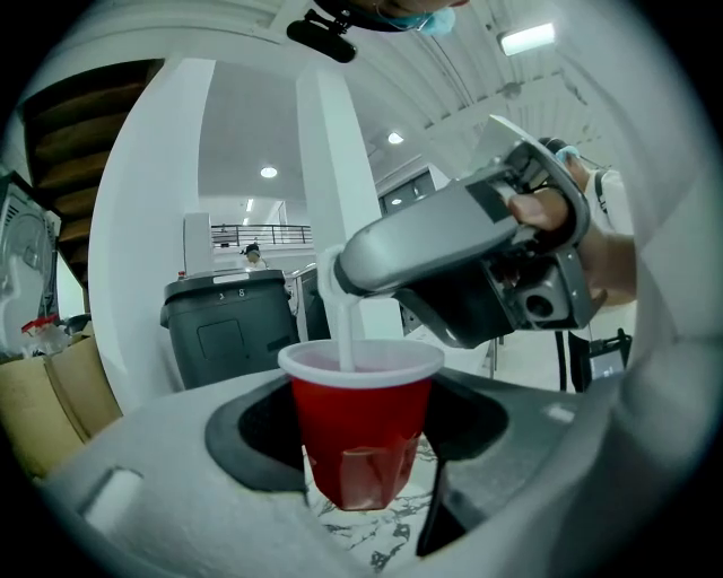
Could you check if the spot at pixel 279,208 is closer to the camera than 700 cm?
Yep
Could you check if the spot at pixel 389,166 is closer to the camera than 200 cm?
Nope
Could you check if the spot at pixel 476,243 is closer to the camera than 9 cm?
Yep
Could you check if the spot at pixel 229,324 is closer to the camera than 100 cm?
Yep
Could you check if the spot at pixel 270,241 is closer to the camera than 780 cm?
Yep
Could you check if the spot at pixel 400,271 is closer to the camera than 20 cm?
Yep
